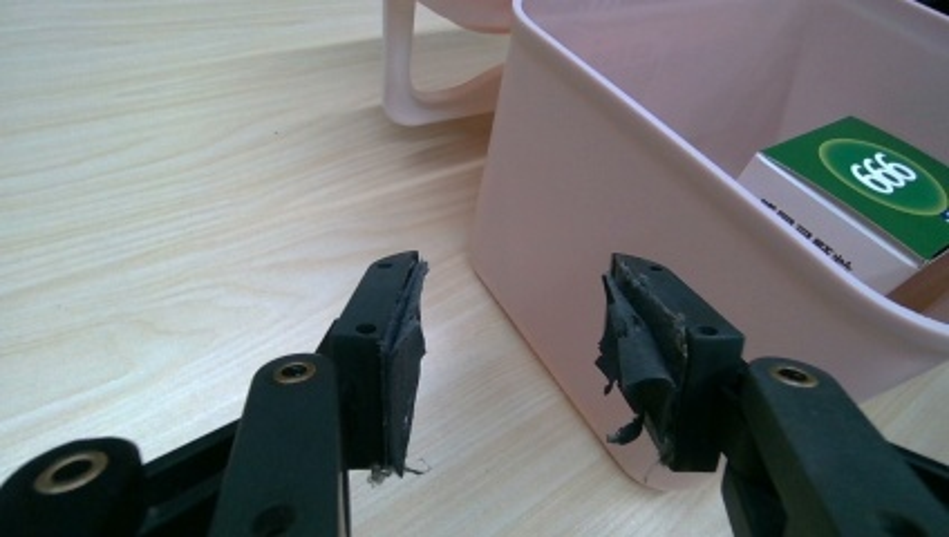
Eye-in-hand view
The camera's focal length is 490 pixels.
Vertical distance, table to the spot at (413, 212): 0.000 meters
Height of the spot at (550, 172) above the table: 0.088 meters
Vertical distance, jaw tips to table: 0.100 meters
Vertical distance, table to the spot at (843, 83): 0.087 meters
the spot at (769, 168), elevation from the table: 0.075 meters
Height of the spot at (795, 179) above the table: 0.077 meters
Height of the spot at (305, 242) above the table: 0.000 meters
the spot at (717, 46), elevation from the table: 0.092 meters
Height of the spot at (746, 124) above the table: 0.046 meters
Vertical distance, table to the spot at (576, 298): 0.053 meters
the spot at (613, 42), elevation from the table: 0.103 meters
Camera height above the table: 0.189 meters
